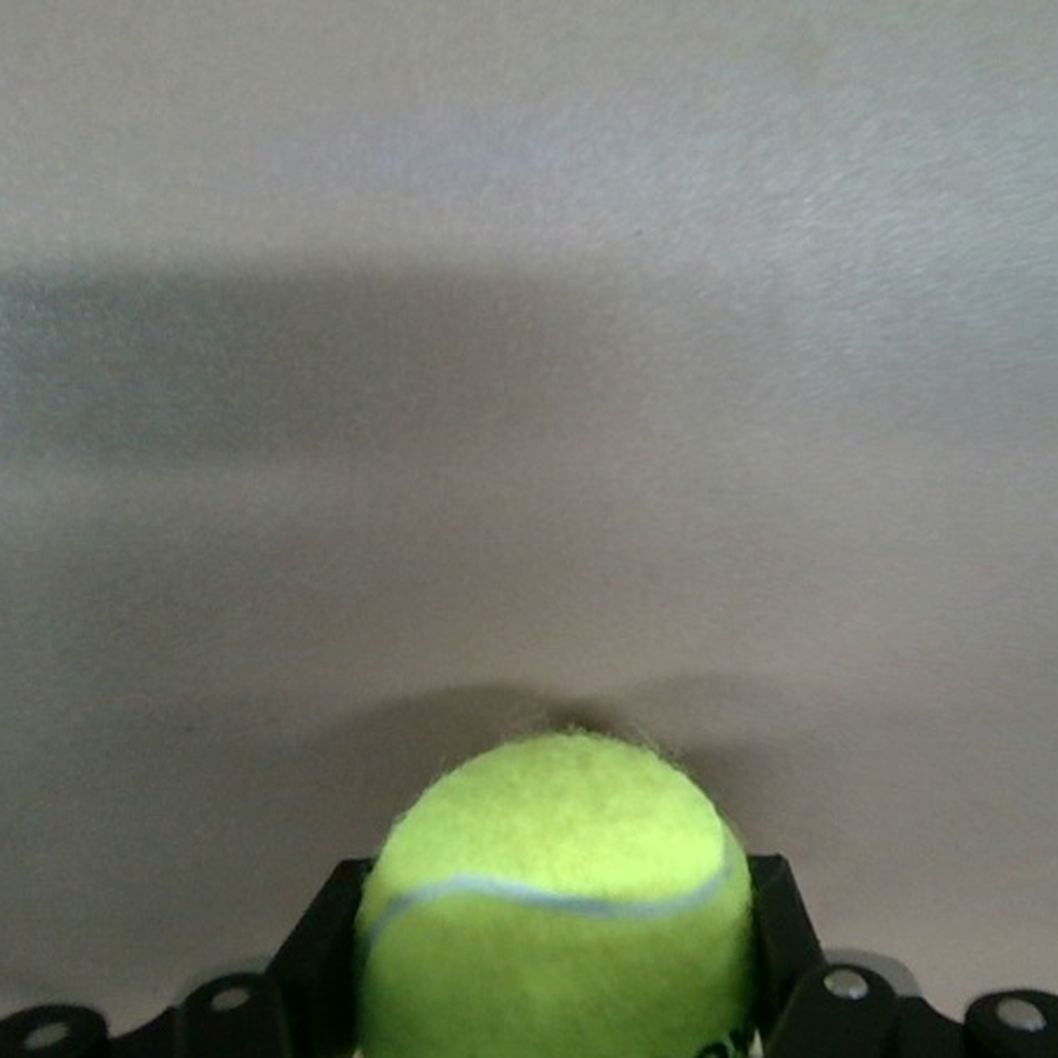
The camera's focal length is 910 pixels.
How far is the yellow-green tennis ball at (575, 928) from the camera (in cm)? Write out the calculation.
Real span ≈ 5.7 cm
Opposite edges: (357, 928), (749, 928)
Apparent span = 749 − 357 = 392 px
Distance from the camera = focal length × real span / apparent span = 910 × 5.7 / 392 = 13.2 cm
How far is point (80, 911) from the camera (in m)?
0.171
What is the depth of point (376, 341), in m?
0.148
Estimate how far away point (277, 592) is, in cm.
15.7
